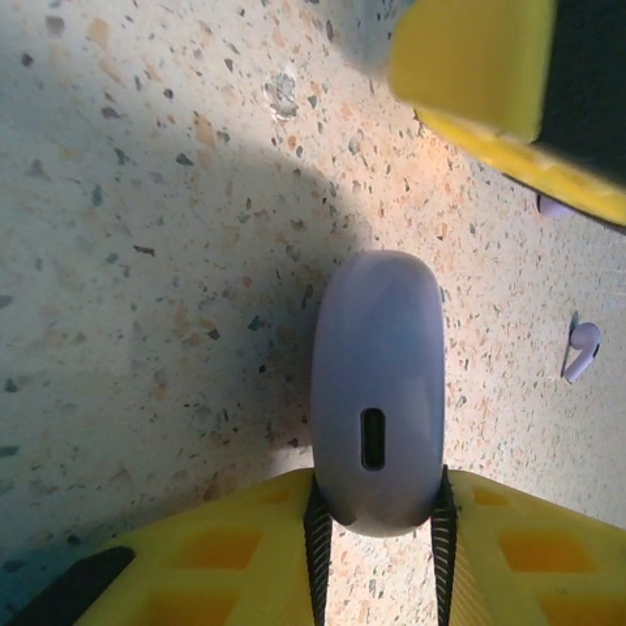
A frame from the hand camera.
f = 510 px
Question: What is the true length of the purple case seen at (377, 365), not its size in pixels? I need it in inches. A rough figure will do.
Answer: I'd say 2 inches.

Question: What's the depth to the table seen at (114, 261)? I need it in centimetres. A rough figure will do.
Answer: Roughly 7 centimetres from the viewpoint.

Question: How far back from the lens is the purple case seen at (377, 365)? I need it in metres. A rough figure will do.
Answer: Estimated at 0.07 metres.

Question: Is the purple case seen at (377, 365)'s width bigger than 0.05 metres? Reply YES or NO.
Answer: NO

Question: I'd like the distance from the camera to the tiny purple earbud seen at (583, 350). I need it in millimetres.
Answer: Looks like 249 millimetres.

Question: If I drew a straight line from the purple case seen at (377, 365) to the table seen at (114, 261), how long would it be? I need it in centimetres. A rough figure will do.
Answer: Close to 4 centimetres.

